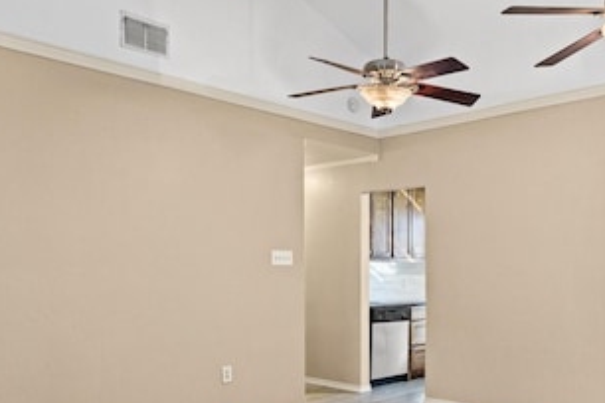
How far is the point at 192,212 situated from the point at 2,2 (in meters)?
1.70

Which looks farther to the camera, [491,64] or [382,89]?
[491,64]

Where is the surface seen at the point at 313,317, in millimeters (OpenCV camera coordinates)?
(135, 1293, 6937)

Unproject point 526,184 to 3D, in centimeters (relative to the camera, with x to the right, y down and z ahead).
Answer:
(187, -15, 501)

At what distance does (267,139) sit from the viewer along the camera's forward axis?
549 cm

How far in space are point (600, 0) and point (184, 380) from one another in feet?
13.4

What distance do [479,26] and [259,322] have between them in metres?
3.00

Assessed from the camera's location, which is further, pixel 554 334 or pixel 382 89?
pixel 554 334

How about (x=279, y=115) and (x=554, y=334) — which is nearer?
(x=554, y=334)

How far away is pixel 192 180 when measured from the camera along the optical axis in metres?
4.98

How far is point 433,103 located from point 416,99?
222 millimetres

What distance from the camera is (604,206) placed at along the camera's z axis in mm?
4456

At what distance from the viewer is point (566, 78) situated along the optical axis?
4732 millimetres

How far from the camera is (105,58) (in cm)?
465

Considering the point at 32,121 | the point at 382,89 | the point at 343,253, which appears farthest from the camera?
the point at 343,253

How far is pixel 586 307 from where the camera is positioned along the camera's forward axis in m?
4.49

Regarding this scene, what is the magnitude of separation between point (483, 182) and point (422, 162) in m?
0.74

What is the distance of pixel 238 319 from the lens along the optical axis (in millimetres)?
5107

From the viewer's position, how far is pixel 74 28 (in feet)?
14.8

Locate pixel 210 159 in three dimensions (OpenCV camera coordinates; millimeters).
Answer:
(-675, -309, 5101)

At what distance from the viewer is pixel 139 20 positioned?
4.83 metres

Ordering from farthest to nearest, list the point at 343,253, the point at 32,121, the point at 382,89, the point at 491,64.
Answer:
the point at 343,253 > the point at 491,64 > the point at 32,121 > the point at 382,89

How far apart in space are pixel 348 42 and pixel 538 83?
6.18ft
